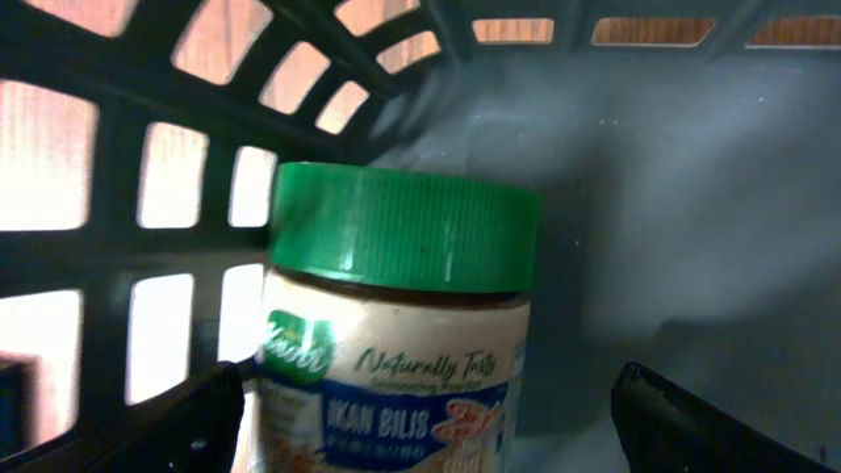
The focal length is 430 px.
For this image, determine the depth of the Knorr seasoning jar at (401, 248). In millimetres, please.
81 mm.
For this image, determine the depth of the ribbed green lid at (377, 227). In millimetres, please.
81 mm.
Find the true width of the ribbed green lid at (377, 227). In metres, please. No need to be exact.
0.02 m.
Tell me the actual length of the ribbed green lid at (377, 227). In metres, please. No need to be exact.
0.06 m.
